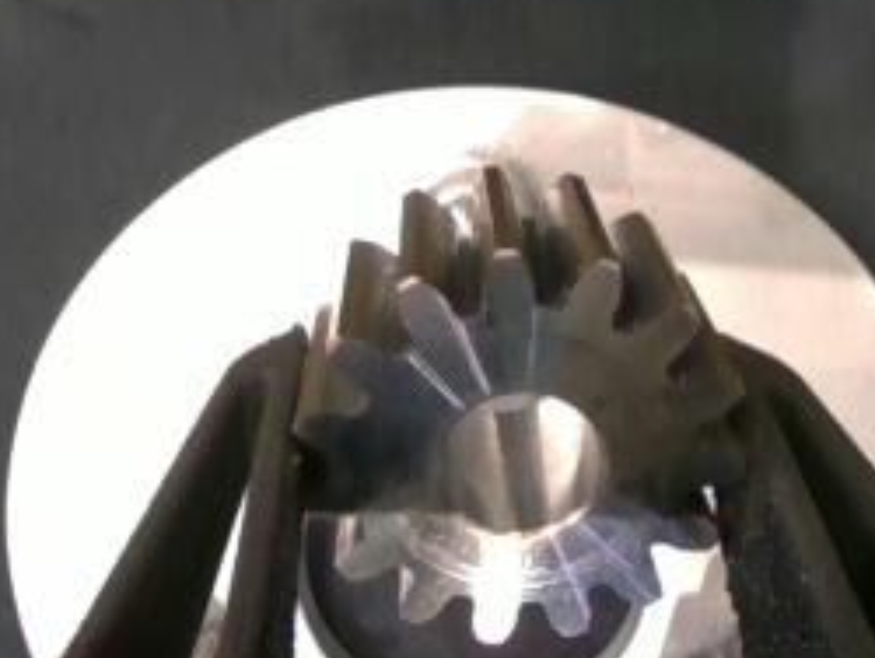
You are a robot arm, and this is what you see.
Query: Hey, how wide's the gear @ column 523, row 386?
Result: 4.0cm
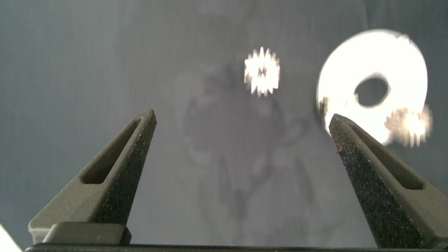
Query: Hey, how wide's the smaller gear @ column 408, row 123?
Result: 6.1cm
